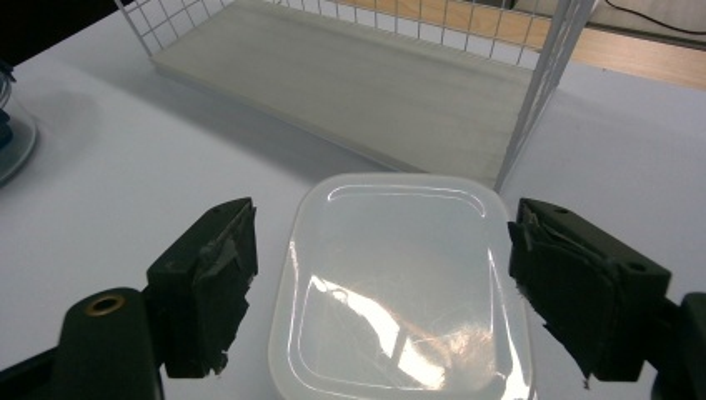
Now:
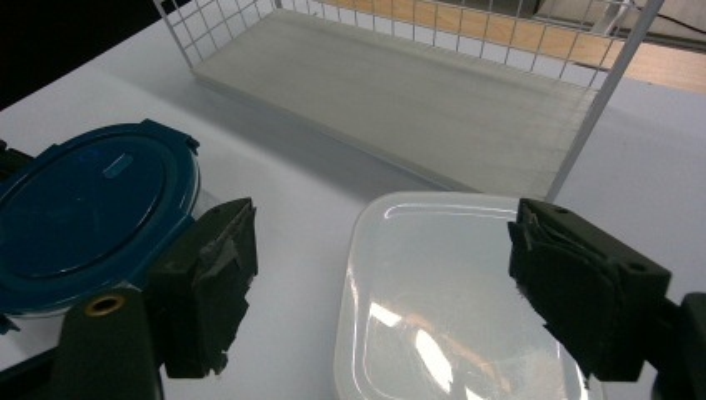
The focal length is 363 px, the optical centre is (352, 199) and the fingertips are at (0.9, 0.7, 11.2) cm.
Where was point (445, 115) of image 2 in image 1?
[403, 101]
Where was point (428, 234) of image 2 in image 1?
[372, 214]
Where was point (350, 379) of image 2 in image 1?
[284, 359]
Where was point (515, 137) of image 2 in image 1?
[472, 121]
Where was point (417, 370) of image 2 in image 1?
[351, 349]
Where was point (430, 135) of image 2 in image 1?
[388, 121]
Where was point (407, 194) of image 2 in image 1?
[354, 175]
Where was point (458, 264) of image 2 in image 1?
[401, 243]
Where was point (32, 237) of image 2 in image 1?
out of view
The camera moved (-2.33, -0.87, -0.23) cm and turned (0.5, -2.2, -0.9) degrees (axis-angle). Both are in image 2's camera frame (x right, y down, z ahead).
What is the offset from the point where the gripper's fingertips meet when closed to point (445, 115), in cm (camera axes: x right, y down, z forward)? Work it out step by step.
Same point in image 1: (403, 101)
Lens distortion: small
Corrected for the turn = (403, 101) rotated by (-0.5, 2.2, 0.9) degrees = (419, 105)
Parallax in x = 419 - 445 = -26 px
Pixels from centre = 419 - 352 = 67 px
Depth = (focal length * move right - pixels from centre * move ahead) / parallax = (363 * (-2.33) - 67 * (-0.23)) / (-26) = (-845.79 - (-15.41)) / (-26) = -830.38 / (-26) = 31.9 cm
Right of the camera = (x - centre x) * depth / focal length = (445 - 352) * 31.9 / 363 = 8.2 cm
Down from the camera = (y - centre y) * depth / focal length = (115 - 199) * 31.9 / 363 = -7.4 cm
From the fingertips = (right, down, depth) - fingertips = (8.2, -7.4, 31.9) - (0.9, 0.7, 11.2) = (7.3, -8.1, 20.7) cm
Between the fingers? no
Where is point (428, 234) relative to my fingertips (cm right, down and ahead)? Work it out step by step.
Same point in image 1: (372, 214)
Lens distortion: small
Corrected for the turn = (372, 214) rotated by (-0.5, 2.2, 0.9) degrees = (386, 218)
Parallax in x = 386 - 428 = -42 px
Pixels from centre = 386 - 352 = 34 px
Depth = (focal length * move right - pixels from centre * move ahead) / parallax = (363 * (-2.33) - 34 * (-0.23)) / (-42) = (-845.79 - (-7.82)) / (-42) = -837.97 / (-42) = 20.0 cm
Right of the camera = (x - centre x) * depth / focal length = (428 - 352) * 20.0 / 363 = 4.2 cm
Down from the camera = (y - centre y) * depth / focal length = (234 - 199) * 20.0 / 363 = 1.9 cm
From the fingertips = (right, down, depth) - fingertips = (4.2, 1.9, 20.0) - (0.9, 0.7, 11.2) = (3.3, 1.2, 8.8) cm
Between the fingers? no
